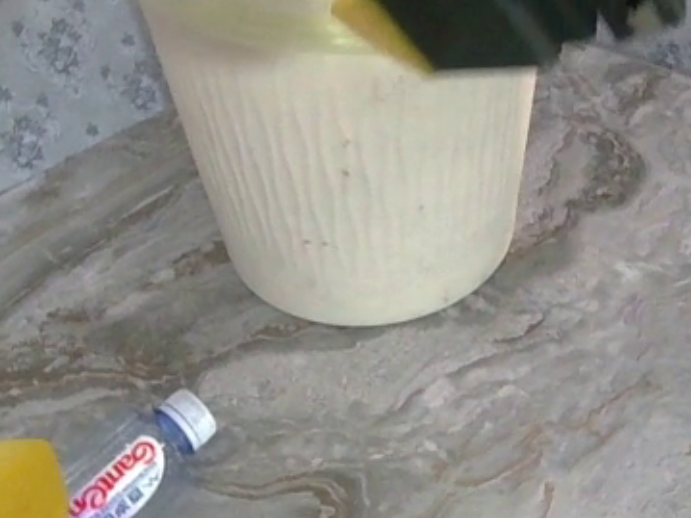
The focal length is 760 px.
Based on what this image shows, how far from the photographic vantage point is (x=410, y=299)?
1.623ft

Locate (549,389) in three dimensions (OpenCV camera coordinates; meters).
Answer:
(0.125, 0.080, 0.459)

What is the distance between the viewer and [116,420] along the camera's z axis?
47.9cm

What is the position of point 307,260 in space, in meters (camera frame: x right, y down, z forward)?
(-0.023, 0.001, 0.470)

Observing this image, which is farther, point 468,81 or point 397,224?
point 397,224

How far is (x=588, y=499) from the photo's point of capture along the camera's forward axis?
406 millimetres

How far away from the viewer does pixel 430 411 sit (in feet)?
1.505

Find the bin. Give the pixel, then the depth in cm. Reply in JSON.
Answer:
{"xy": [360, 180], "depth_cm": 40.9}

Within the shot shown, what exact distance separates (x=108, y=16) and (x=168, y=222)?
197mm

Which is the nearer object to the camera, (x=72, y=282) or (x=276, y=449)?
(x=276, y=449)

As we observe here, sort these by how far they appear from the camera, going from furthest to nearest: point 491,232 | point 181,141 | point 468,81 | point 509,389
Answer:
point 181,141 > point 491,232 > point 509,389 > point 468,81

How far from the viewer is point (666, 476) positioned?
0.409 metres

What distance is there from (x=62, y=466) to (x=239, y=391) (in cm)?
10.6

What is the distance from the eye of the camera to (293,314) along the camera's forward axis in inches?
20.57

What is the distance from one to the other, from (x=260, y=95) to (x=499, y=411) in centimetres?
23.1

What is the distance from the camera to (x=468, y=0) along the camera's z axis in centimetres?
18.8

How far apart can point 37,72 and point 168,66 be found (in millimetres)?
269

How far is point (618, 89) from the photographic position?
69.7cm
